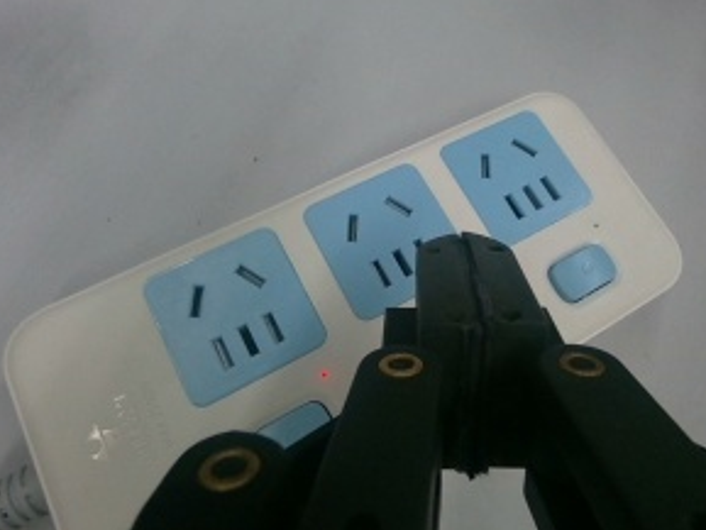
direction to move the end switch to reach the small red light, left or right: left
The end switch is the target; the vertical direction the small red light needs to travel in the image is up.
